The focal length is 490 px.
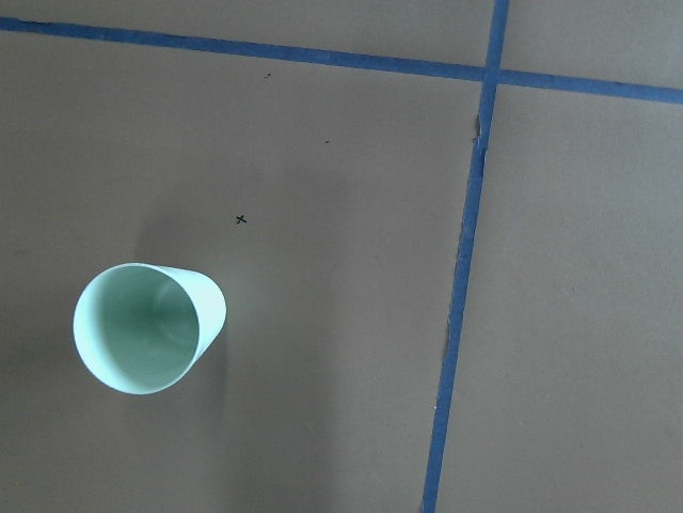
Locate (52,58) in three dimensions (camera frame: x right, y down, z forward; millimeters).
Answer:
(-217, -147, 369)

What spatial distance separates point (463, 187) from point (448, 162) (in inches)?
0.81

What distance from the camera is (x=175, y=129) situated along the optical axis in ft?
1.20

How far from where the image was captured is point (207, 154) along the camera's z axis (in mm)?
364

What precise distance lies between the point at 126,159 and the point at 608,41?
0.36 meters

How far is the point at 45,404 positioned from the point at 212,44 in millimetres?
300

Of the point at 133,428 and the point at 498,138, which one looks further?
the point at 133,428

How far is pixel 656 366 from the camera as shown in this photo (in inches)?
13.79

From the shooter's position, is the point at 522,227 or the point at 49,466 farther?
the point at 49,466

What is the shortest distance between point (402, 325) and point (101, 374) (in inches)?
7.85

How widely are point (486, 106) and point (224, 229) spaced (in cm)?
20.9

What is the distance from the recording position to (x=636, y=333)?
1.150ft

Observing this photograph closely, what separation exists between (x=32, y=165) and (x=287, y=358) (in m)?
0.24

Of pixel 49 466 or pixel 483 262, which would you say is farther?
pixel 49 466

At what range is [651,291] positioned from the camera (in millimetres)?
349

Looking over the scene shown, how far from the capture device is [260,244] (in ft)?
1.19

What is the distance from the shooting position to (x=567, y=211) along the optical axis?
0.35 metres

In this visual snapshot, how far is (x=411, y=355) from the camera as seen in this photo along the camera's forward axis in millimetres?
360

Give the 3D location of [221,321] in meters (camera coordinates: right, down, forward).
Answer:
(-0.088, 0.048, 0.357)

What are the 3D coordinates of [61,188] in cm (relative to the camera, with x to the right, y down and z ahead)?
(-21.2, -5.0, 37.1)

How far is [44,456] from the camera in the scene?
0.38 meters
